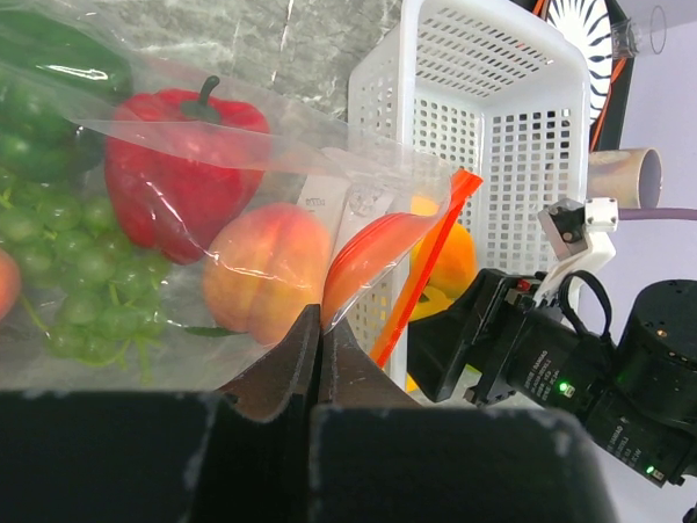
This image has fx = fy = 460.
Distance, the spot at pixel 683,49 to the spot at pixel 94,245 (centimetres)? 89.1 cm
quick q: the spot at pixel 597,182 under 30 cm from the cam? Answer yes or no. No
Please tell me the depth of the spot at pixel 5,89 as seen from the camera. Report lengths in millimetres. 198 mm
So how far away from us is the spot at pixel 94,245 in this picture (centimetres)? 24.0 cm
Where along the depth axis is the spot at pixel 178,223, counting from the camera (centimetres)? 23.9 cm
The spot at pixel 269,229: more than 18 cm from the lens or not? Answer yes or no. Yes
